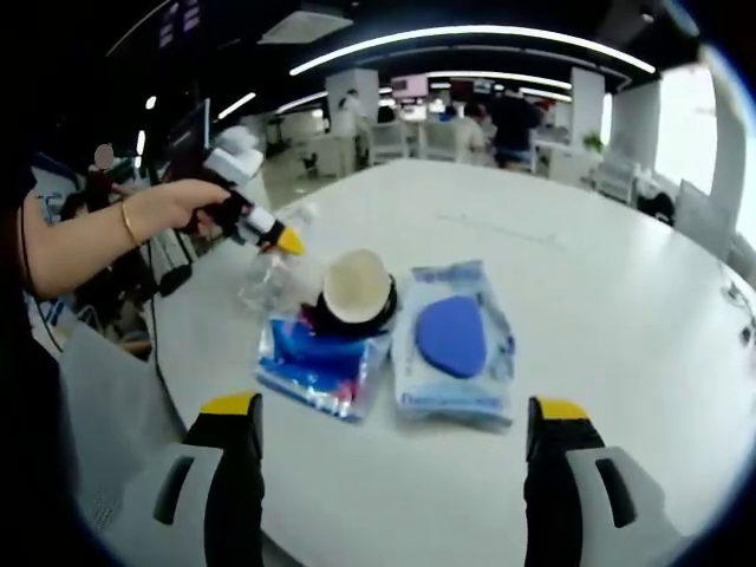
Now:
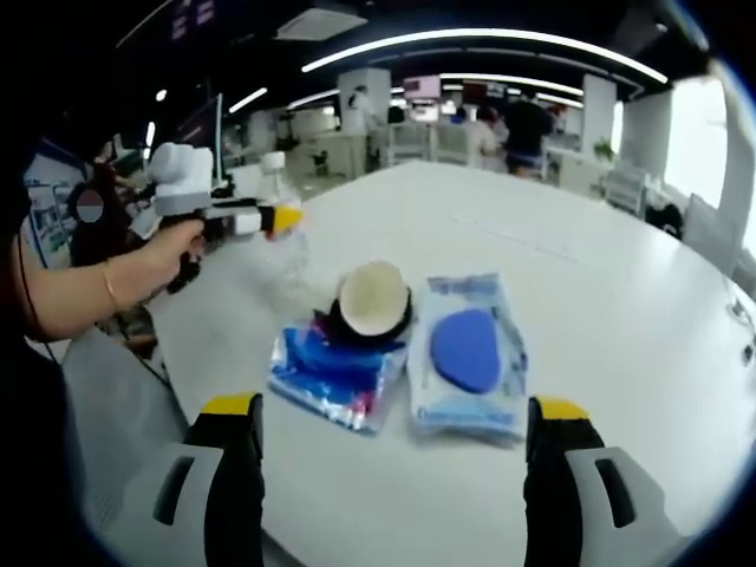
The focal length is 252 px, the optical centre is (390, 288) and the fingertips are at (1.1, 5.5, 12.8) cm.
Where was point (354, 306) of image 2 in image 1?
[338, 294]
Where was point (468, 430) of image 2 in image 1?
[454, 414]
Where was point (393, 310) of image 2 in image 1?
[377, 297]
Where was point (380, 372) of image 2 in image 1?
[363, 357]
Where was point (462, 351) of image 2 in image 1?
[447, 337]
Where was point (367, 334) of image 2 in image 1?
[351, 322]
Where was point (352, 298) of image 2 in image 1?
[336, 286]
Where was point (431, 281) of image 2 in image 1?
[416, 271]
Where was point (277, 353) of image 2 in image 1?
[264, 345]
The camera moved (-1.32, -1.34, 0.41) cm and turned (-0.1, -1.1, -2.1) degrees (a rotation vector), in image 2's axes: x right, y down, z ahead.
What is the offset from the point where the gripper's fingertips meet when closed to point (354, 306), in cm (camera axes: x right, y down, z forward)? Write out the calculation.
Same point in image 1: (338, 294)
Lens distortion: small
With the camera's turn undone = (338, 294) rotated by (0.1, 1.1, 2.1) degrees = (343, 292)
Disparity in y = 292 - 306 = -14 px
Pixels from centre = 292 - 288 = 4 px
Depth = (focal length * move down - pixels from centre * move ahead) / disparity = (252 * (-1.34) - 4 * 0.41) / (-14) = (-337.68 - 1.64) / (-14) = -339.32 / (-14) = 24.2 cm
Right of the camera = (x - centre x) * depth / focal length = (354 - 390) * 24.2 / 252 = -3.5 cm
Down from the camera = (y - centre y) * depth / focal length = (306 - 288) * 24.2 / 252 = 1.7 cm
Offset = (right, down, depth) - fingertips = (-3.5, 1.7, 24.2) - (1.1, 5.5, 12.8) = (-4.6, -3.8, 11.4) cm
Between the fingers? no
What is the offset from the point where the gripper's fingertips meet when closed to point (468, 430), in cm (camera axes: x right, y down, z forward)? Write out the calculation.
Same point in image 1: (454, 414)
Lens distortion: too large to triangulate
Depth ≈ 17.7 cm
Right of the camera ≈ 6.4 cm
Down from the camera ≈ 11.8 cm
Offset = (right, down, depth) - fingertips = (6.4, 11.8, 17.7) - (1.1, 5.5, 12.8) = (5.3, 6.3, 4.9) cm
Between the fingers? no
